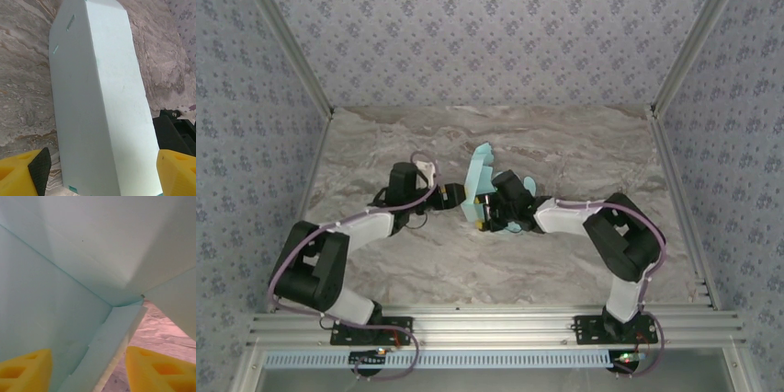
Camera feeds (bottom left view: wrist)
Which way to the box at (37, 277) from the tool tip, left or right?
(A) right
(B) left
(B)

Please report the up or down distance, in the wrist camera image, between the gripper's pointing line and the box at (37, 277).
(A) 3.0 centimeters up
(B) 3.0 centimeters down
(A)

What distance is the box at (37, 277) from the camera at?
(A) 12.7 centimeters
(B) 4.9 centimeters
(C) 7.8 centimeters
(A)

